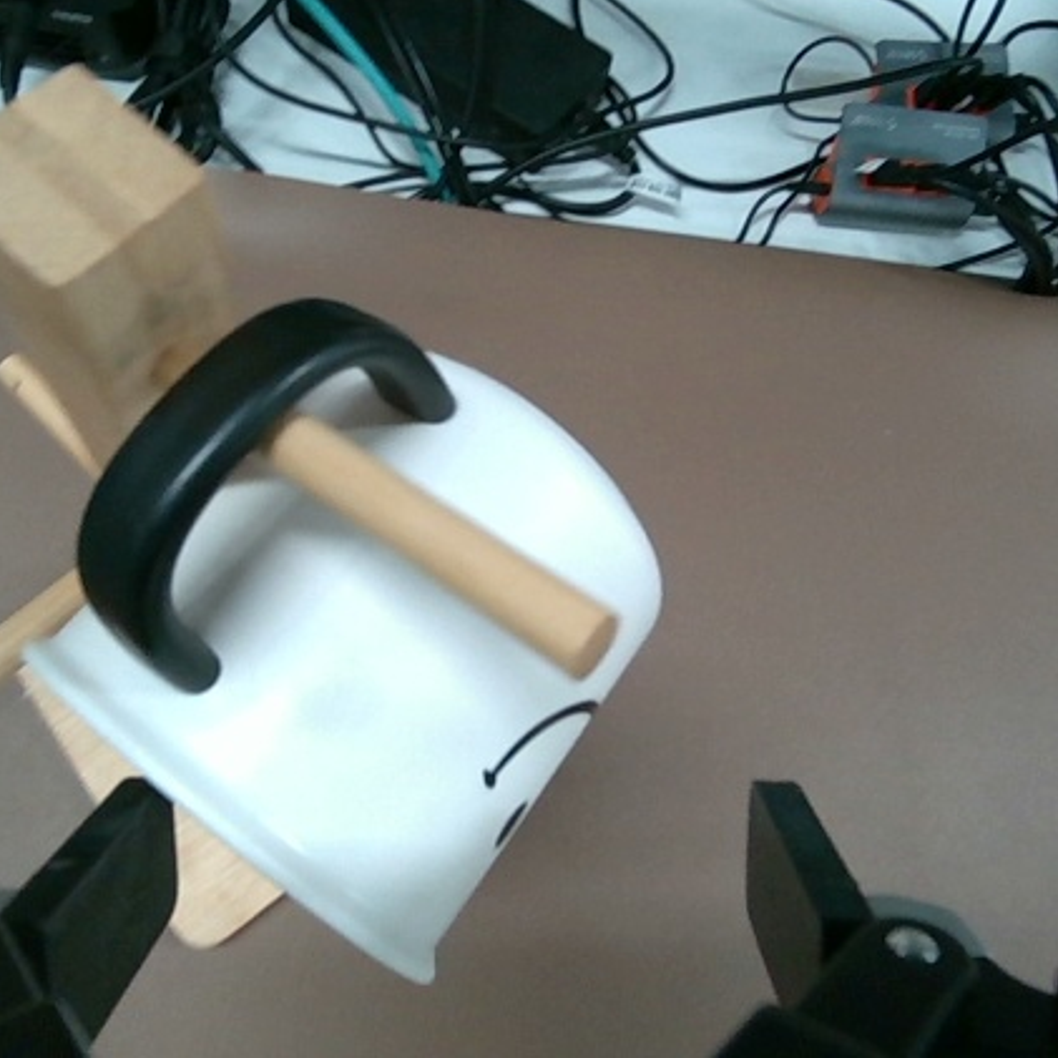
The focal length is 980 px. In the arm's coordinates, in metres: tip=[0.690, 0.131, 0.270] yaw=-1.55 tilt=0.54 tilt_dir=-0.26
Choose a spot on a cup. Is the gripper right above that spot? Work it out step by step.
Cup: at (388, 704)
Spot straight below the gripper: (461, 833)
Gap right in the image ~ -0.014 m
Gap up in the image ~ 0.018 m
Image right, in the arm's axes = (cos(yaw), sin(yaw)) = (cos(-1.55), sin(-1.55)) = (0.021, -1.000)
Image up, in the arm's axes = (-sin(yaw), cos(yaw)) = (1.000, 0.021)
Move = gap right * image right + gap up * image up = -0.014 * (0.021, -1.000) + 0.018 * (1.000, 0.021) = (0.018, 0.014) m
Target = tip + move = (0.690, 0.131) + (0.018, 0.014) = (0.708, 0.145) m
Distance to move = sqrt(0.018**2 + 0.014**2) = 0.023 m
Lined up (within 0.02 m)? 0.023 >= 0.02, so no
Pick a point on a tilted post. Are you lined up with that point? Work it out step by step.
Tilted post: at (89, 229)
Spot straight below the gripper: (461, 833)
Gap right in the image ~ -0.055 m
Gap up in the image ~ 0.065 m
Image right, in the arm's axes = (cos(yaw), sin(yaw)) = (cos(-1.55), sin(-1.55)) = (0.021, -1.000)
Image up, in the arm's axes = (-sin(yaw), cos(yaw)) = (1.000, 0.021)
Move = gap right * image right + gap up * image up = -0.055 * (0.021, -1.000) + 0.065 * (1.000, 0.021) = (0.064, 0.056) m
Target = tip + move = (0.690, 0.131) + (0.064, 0.056) = (0.754, 0.187) m
Distance to move = sqrt(0.064**2 + 0.056**2) = 0.085 m
Lined up (within 0.02 m)? 0.085 >= 0.02, so no
